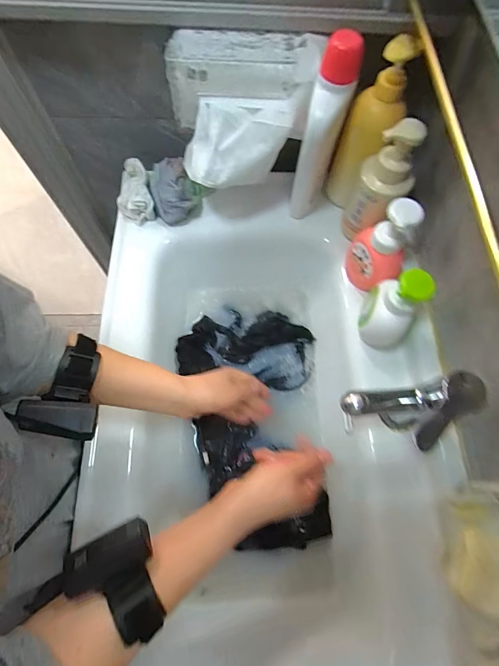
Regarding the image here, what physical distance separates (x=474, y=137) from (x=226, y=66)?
0.34m

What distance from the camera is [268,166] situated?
1.678 feet

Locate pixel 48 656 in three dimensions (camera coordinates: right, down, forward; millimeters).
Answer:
(-152, 244, 255)

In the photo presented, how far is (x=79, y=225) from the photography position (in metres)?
0.83

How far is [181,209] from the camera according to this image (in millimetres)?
573

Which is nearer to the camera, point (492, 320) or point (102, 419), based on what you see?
point (492, 320)

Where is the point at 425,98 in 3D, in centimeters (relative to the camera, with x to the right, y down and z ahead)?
(29.6, -39.4, 56.6)

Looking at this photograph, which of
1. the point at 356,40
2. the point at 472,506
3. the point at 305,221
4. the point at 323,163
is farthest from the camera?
the point at 305,221

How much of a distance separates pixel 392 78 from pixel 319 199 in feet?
0.65

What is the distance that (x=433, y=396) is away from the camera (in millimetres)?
373

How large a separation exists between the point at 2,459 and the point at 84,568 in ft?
0.37

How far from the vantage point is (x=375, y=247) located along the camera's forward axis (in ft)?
1.61

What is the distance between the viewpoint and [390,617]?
1.428ft

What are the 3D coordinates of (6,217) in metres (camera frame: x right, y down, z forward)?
(-1.106, -0.524, 1.532)

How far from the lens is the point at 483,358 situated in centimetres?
40.2

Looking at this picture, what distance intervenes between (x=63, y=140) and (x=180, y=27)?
0.32m

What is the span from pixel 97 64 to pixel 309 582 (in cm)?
85.1

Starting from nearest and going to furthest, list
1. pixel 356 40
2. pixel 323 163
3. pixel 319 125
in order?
pixel 356 40 < pixel 319 125 < pixel 323 163

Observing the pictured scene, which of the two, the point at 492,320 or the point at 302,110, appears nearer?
the point at 492,320

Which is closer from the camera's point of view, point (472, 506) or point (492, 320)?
point (472, 506)

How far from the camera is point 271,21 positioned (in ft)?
1.42

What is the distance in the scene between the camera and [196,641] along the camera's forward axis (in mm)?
446

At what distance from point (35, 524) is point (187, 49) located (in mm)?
574
